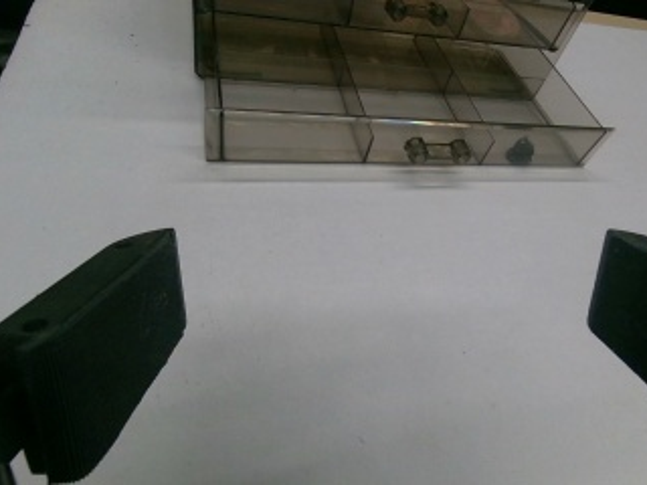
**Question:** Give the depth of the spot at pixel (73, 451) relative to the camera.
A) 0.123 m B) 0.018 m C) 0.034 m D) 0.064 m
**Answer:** D) 0.064 m

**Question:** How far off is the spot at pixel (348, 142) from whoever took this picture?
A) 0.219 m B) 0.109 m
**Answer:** A) 0.219 m

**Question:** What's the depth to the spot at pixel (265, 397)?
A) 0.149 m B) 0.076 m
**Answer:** A) 0.149 m

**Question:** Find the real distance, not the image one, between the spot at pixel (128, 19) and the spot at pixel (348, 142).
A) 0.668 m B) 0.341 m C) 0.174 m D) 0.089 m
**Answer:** C) 0.174 m

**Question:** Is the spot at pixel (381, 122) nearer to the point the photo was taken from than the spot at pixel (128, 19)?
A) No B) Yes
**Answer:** B) Yes

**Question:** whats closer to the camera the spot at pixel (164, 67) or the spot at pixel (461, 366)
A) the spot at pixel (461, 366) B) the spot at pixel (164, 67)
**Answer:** A) the spot at pixel (461, 366)

